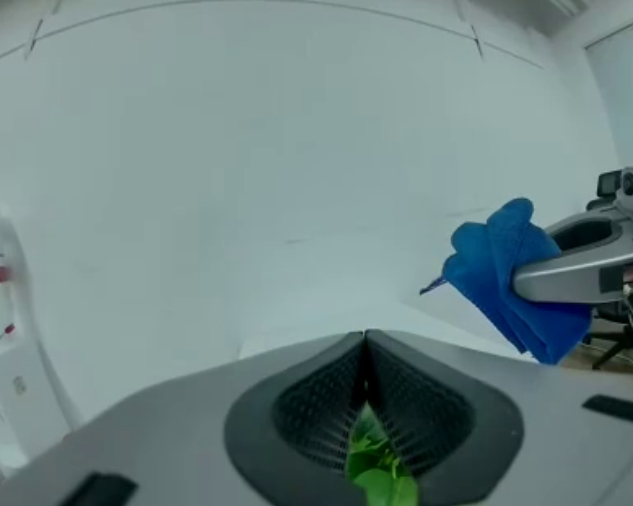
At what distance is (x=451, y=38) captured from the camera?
3.036 feet

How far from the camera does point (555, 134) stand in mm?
1117

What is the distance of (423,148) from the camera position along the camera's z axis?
36.36 inches

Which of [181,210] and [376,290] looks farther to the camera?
[376,290]

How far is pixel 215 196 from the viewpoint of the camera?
79.9cm

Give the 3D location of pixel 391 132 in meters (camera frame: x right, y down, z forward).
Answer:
(0.299, -0.494, 0.894)

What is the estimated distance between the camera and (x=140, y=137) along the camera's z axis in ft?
2.405

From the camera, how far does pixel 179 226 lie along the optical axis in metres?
0.784

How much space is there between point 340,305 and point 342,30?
1.175 m

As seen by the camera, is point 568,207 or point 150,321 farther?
point 568,207

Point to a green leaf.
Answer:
(383, 487)

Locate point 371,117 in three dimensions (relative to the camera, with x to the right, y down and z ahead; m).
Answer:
(0.212, -0.544, 0.875)

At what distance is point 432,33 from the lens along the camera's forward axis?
90.2cm

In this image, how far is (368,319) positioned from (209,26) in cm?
132.7

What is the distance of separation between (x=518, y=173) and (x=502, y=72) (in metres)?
0.691

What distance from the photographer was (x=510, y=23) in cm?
101.5

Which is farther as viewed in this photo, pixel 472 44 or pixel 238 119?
pixel 472 44

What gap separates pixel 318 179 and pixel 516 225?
2.495 ft
